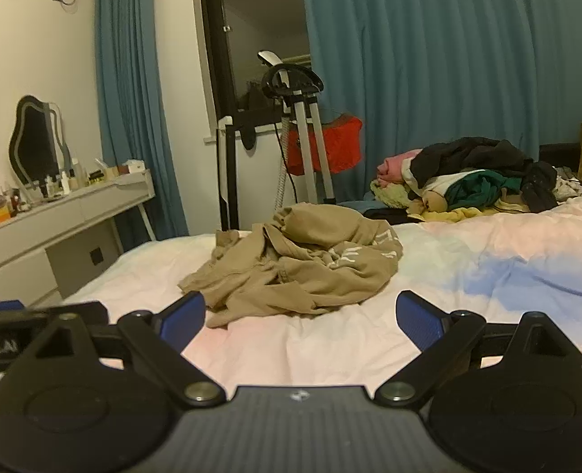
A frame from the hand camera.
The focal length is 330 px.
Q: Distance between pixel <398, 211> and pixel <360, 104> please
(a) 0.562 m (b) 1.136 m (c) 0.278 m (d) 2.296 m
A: a
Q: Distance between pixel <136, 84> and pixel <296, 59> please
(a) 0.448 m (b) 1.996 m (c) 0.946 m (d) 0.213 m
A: c
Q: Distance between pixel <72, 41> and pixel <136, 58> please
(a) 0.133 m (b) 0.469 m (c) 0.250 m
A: b
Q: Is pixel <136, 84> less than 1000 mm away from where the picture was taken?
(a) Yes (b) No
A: b
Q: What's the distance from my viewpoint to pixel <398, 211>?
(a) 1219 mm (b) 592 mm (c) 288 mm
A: a
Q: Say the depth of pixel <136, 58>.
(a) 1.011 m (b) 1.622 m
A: b
